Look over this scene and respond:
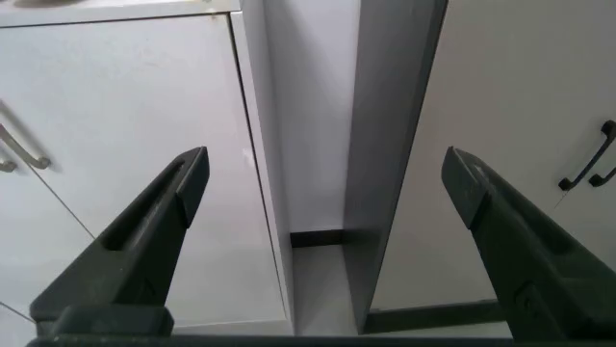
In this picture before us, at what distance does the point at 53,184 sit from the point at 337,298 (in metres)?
0.756

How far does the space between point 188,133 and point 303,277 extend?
696 millimetres

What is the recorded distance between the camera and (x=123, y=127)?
378mm

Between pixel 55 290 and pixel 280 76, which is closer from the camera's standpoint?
pixel 55 290

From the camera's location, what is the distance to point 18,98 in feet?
1.112

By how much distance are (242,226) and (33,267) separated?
1.526ft

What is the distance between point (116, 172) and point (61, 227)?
0.669 feet

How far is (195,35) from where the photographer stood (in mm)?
305

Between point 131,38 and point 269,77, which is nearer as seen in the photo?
point 131,38

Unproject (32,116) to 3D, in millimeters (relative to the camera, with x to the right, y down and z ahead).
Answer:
(-315, -65, 356)

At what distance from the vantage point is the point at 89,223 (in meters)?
0.515

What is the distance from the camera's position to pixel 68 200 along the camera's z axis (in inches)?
18.51

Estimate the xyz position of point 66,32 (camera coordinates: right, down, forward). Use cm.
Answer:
(-22.7, -13.3, 29.3)

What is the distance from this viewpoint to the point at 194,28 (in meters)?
0.301

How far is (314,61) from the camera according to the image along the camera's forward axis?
619 mm

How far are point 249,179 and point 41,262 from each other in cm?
49.9

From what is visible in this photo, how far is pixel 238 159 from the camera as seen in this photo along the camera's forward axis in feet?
1.412

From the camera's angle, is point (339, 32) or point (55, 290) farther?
point (339, 32)

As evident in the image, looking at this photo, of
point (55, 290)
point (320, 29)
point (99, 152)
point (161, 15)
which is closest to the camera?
point (55, 290)

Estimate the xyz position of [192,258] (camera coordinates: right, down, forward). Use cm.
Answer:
(-22.6, 17.2, 62.1)

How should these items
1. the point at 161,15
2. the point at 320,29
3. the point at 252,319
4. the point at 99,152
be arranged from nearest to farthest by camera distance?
the point at 161,15 → the point at 99,152 → the point at 320,29 → the point at 252,319

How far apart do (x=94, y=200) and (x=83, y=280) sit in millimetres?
494

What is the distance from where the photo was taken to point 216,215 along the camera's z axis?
1.703 ft
